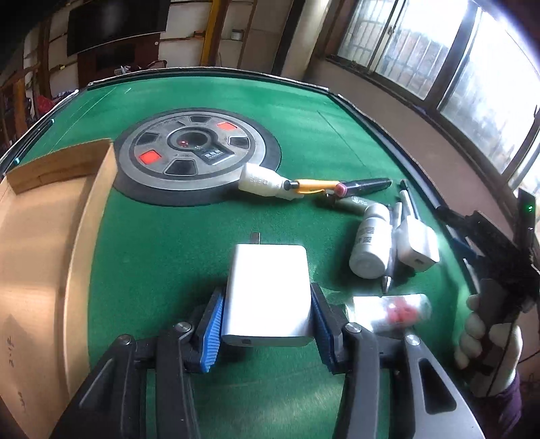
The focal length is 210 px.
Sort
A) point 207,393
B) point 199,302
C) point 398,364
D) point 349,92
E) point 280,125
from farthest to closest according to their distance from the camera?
point 349,92 > point 280,125 > point 199,302 > point 207,393 > point 398,364

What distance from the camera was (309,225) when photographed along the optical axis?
0.638 ft

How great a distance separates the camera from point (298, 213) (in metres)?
0.200

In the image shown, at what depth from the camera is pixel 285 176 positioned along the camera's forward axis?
0.757ft

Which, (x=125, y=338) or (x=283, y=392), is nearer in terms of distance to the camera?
(x=125, y=338)

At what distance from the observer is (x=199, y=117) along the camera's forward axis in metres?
0.276

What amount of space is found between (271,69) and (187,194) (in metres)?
2.264

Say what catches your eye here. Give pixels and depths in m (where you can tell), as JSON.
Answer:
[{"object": "yellow pen", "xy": [316, 185], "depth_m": 0.202}, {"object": "white glue bottle", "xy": [261, 182], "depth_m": 0.184}, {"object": "white power adapter", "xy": [268, 290], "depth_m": 0.102}, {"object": "small white charger", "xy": [417, 243], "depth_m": 0.172}, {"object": "wooden box", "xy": [50, 237]}, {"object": "round grey control hub", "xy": [196, 150], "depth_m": 0.223}]

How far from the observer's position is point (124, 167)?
0.183 m

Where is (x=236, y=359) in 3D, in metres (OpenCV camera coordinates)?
(-0.019, 0.080, 0.114)

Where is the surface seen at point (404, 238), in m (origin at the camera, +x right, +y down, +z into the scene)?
(0.142, 0.006, 0.180)

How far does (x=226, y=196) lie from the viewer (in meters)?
0.191

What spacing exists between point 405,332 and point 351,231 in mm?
120

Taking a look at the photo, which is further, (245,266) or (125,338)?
(245,266)

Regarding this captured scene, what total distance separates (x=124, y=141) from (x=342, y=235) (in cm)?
29.5

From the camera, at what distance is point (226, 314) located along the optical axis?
0.305ft

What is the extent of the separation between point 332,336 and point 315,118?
1.405 ft

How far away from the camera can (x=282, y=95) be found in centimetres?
44.1
